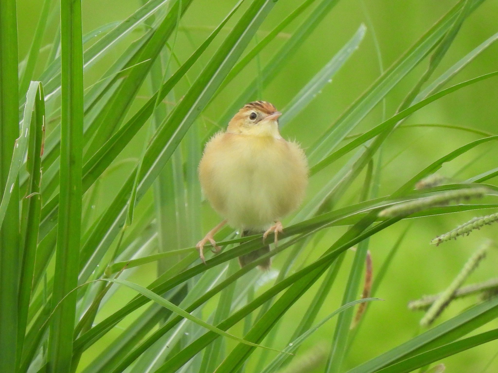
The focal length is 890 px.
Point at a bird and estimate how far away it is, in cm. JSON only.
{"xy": [253, 177], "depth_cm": 34.1}
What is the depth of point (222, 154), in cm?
34.5
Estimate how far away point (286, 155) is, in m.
0.343
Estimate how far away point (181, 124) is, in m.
0.261
